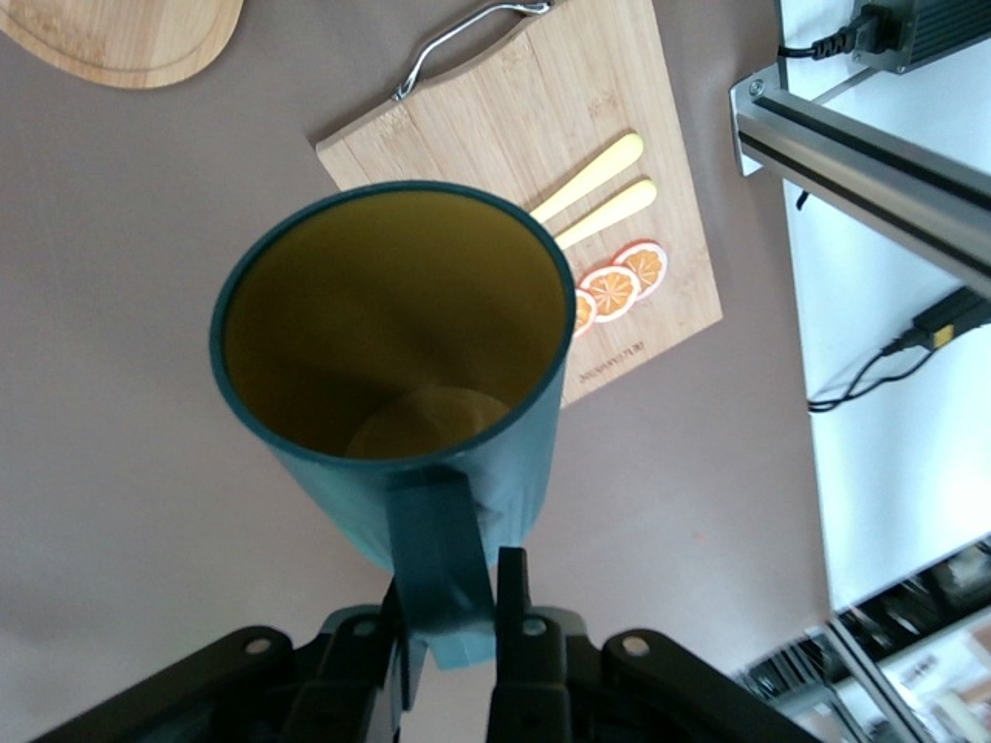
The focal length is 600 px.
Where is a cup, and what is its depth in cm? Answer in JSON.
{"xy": [390, 332], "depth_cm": 18.4}
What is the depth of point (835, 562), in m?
1.095
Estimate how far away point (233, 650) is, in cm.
10.8
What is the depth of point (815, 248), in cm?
58.6
